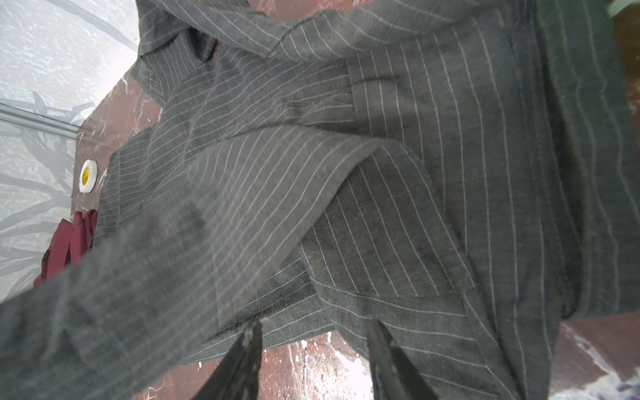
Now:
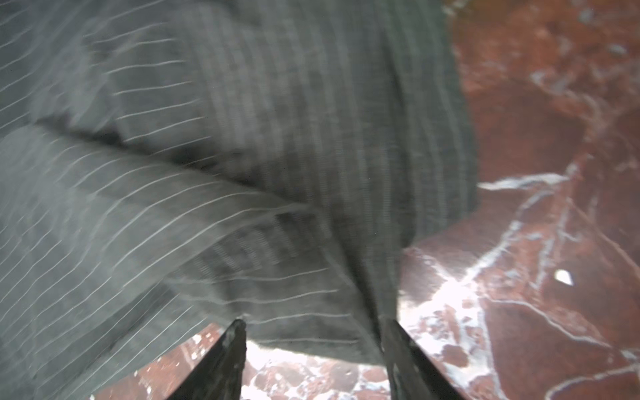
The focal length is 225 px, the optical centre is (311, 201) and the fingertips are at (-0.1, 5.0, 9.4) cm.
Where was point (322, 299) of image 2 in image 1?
[455, 343]
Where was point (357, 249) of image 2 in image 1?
[499, 307]
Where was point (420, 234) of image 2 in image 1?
[584, 311]
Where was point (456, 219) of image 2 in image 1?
[632, 307]
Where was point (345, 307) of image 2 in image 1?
[483, 358]
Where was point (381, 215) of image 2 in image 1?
[536, 281]
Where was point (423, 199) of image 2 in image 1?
[593, 277]
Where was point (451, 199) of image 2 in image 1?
[627, 285]
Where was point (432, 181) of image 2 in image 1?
[606, 262]
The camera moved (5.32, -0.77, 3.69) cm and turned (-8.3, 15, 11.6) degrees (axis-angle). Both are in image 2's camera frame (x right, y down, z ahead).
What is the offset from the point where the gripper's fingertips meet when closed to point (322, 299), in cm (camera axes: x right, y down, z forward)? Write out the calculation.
Same point in image 1: (455, 343)
Lens distortion: small
Without the rotation = (455, 343) rotated by (8.3, -15, -11.6) degrees = (394, 267)
Shift in x = 394 - 322 = 72 px
Pixels from centre = 394 - 311 = 83 px
Depth = (focal length × move right - pixels from centre × move ahead) / shift = (225 × 5.32 - 83 × 3.69) / 72 = (1197 - 306.27) / 72 = 890.73 / 72 = 12.4 cm
Right of the camera ≈ 0.6 cm
Down from the camera ≈ 5.1 cm
Offset = (right, down, depth) - fingertips = (0.6, 5.1, 12.4) - (-0.1, 5.0, 9.4) = (0.7, 0.1, 3.0) cm
Would the fingertips close on that exact spot? no
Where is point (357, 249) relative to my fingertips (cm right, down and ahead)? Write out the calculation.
Same point in image 1: (499, 307)
Lens distortion: small
Without the rotation = (499, 307) rotated by (8.3, -15, -11.6) degrees = (421, 230)
Shift in x = 421 - 357 = 64 px
Pixels from centre = 421 - 311 = 110 px
Depth = (focal length × move right - pixels from centre × move ahead) / shift = (225 × 5.32 - 110 × 3.69) / 64 = (1197 - 405.9) / 64 = 791.1 / 64 = 12.4 cm
Right of the camera = (x - centre x) × depth / focal length = (357 - 311) × 12.4 / 225 = 2.5 cm
Down from the camera = (y - centre y) × depth / focal length = (249 - 201) × 12.4 / 225 = 2.6 cm
Offset = (right, down, depth) - fingertips = (2.5, 2.6, 12.4) - (-0.1, 5.0, 9.4) = (2.6, -2.4, 3.0) cm
Would the fingertips close on that exact spot? no
